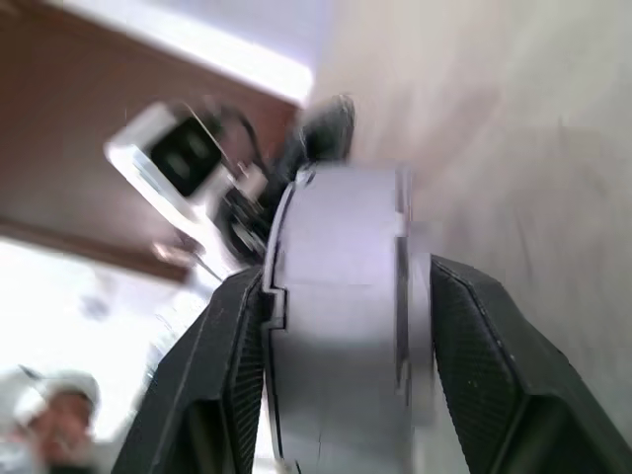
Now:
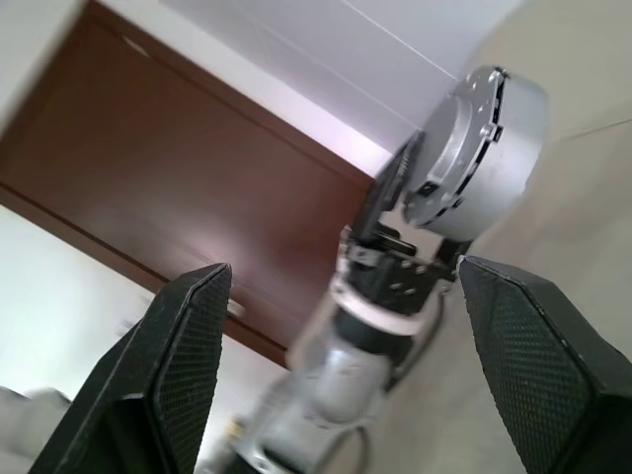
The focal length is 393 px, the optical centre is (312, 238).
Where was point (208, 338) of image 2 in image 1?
on the gripper
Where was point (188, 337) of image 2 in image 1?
on the gripper
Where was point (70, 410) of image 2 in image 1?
on the gripper
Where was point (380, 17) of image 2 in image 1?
out of view
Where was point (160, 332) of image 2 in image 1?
on the gripper
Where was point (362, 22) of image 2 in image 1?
out of view
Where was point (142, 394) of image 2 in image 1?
on the gripper
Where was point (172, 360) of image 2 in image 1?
on the gripper
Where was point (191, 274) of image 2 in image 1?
on the gripper
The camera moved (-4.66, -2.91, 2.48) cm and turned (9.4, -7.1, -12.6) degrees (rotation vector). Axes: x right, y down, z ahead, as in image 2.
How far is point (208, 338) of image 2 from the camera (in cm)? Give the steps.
In image 1: it moves with the camera, so can't triangulate
Estimated depth ≈ 8.4 cm
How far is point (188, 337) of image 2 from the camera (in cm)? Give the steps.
In image 1: it moves with the camera, so can't triangulate
Estimated depth ≈ 7.1 cm
